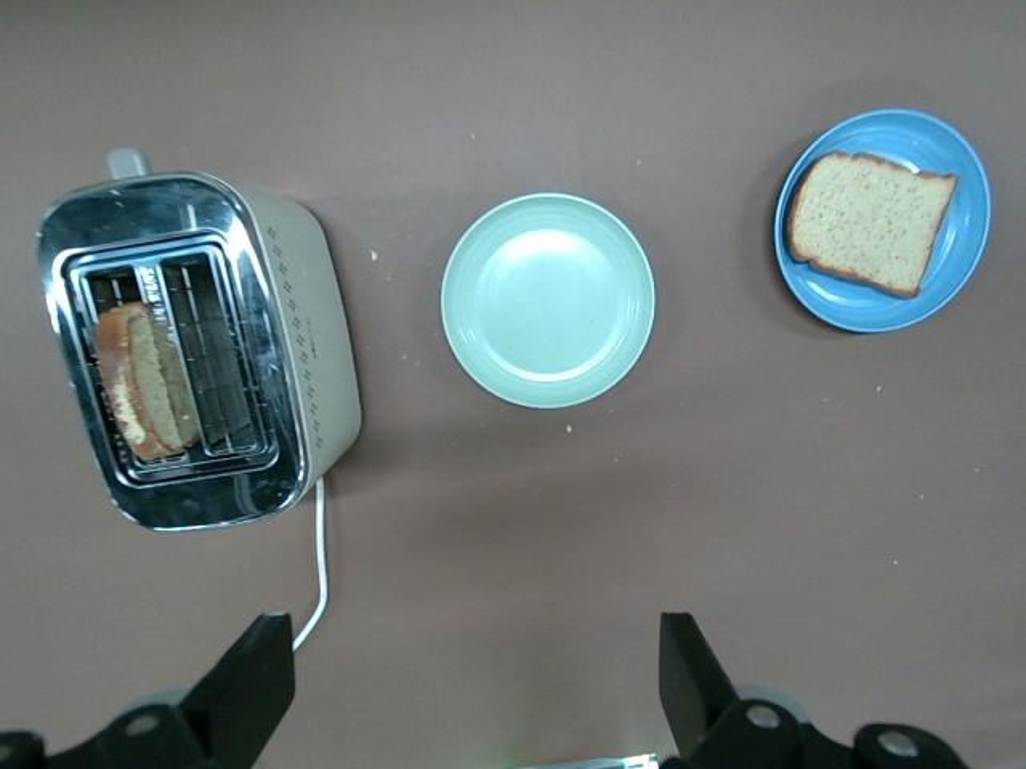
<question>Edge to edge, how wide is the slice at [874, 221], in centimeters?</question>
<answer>13.6 cm</answer>
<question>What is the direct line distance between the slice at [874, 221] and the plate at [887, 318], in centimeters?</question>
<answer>9.3 cm</answer>
